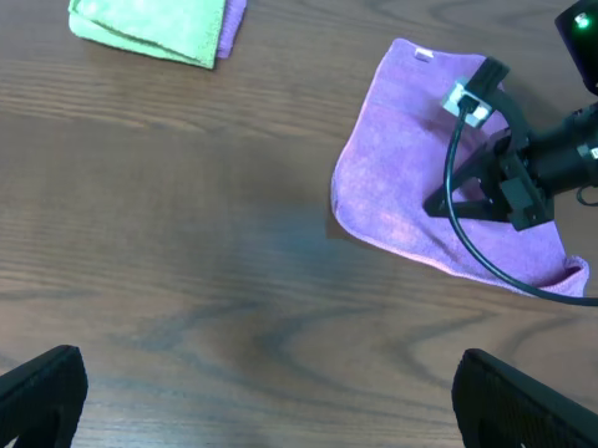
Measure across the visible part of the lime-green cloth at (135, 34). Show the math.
True size ≈ 16.4 cm
Endpoints: (75, 34), (218, 34)
Size in pixels = 218 − 75 = 143 px
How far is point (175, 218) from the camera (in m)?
0.383
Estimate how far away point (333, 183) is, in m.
0.408
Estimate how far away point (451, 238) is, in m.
0.394
